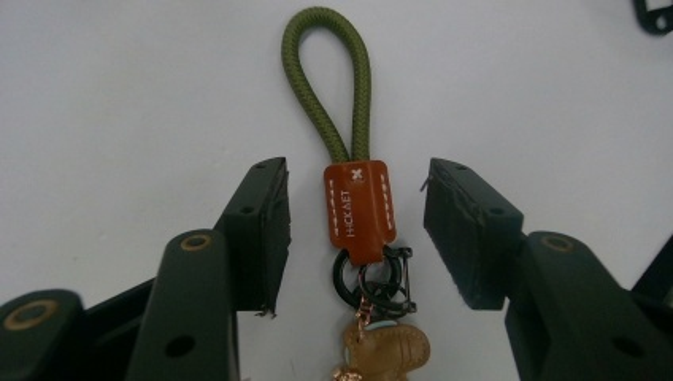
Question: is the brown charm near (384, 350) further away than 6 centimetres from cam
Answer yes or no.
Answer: Yes.

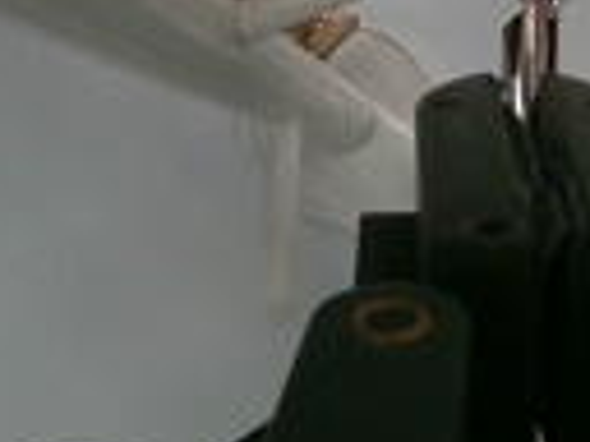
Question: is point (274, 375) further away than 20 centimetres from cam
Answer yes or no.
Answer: Yes.

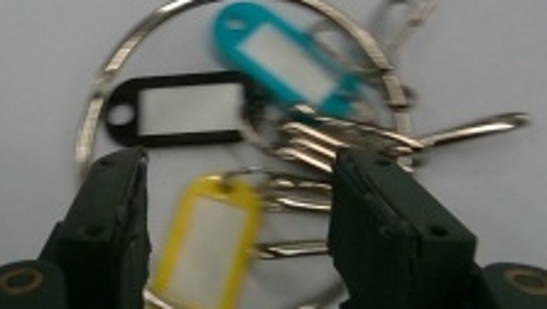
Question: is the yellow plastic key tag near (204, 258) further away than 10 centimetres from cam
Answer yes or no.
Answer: Yes.

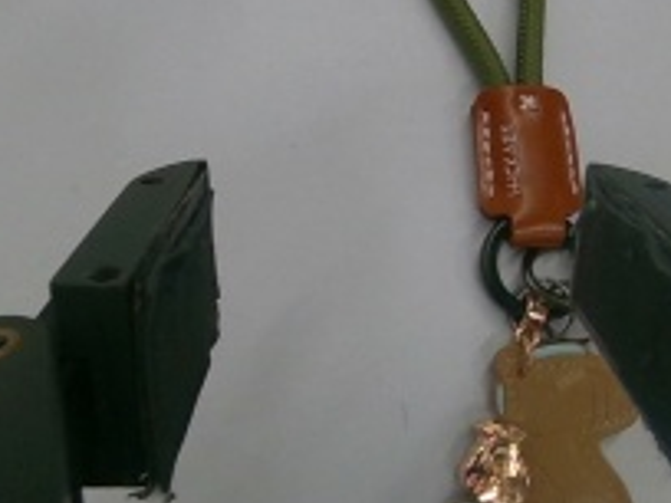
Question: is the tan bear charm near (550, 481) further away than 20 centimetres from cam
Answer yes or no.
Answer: No.

